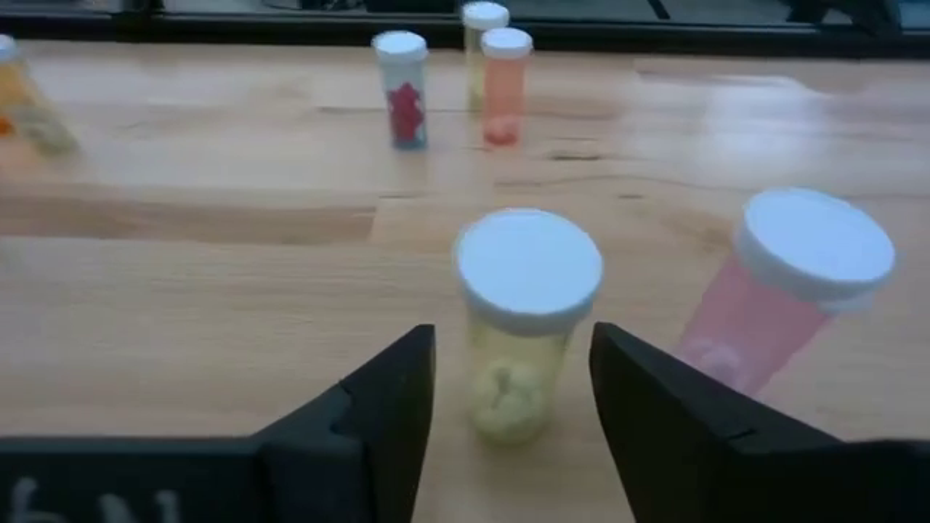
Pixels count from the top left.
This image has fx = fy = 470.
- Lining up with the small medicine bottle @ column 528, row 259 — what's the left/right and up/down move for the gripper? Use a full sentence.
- To line the gripper up with the small medicine bottle @ column 528, row 259, it should move 0.1 cm right and 2.6 cm up.
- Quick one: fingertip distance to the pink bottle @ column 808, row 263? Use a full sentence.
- The separation between the fingertips and the pink bottle @ column 808, row 263 measures 6.0 cm.
